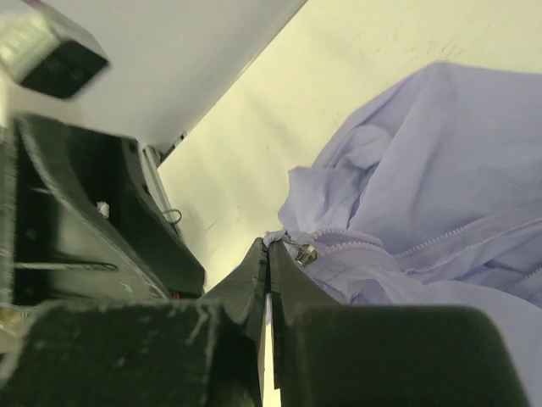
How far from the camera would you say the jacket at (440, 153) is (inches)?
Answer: 12.4 inches
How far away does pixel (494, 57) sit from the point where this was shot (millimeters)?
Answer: 370 millimeters
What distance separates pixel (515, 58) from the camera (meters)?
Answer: 0.358 meters
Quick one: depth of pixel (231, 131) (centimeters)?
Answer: 58.3 centimeters
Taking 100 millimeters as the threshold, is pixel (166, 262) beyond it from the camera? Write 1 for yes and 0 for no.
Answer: 1
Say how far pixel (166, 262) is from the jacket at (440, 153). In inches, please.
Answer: 10.5 inches
